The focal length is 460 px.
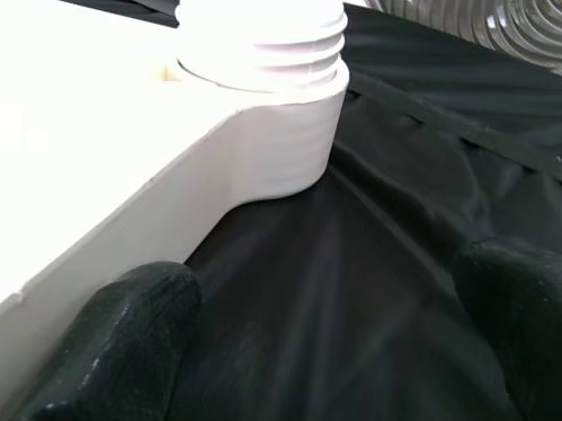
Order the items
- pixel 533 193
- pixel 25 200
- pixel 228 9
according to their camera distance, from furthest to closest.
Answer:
pixel 533 193 > pixel 228 9 > pixel 25 200

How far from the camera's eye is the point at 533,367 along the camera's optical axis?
0.229ft

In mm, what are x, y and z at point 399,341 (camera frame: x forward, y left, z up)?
(120, -32, -35)

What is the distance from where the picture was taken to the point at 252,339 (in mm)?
116

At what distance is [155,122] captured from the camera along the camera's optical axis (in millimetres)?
112

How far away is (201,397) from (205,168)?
0.055m

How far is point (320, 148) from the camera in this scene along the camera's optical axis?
6.45 inches

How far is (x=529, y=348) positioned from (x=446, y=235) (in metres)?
0.092

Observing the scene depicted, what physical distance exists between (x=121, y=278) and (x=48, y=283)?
1.4cm

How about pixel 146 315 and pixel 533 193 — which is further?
pixel 533 193

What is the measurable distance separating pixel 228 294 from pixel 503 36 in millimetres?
363

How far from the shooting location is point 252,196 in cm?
16.1

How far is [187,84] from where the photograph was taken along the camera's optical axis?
0.133 metres

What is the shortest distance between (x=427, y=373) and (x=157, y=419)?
0.069m

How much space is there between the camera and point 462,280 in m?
0.095

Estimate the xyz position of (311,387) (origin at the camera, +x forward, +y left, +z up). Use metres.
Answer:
(0.107, -0.007, -0.042)

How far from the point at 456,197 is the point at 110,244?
0.143 m

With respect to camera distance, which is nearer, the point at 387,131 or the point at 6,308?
the point at 6,308

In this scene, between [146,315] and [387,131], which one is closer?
[146,315]

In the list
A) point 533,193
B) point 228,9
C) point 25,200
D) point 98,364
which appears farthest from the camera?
point 533,193

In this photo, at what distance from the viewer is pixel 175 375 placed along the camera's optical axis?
83mm

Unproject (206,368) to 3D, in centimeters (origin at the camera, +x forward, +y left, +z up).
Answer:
(10.8, 1.8, -3.8)

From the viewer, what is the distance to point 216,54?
5.32 inches
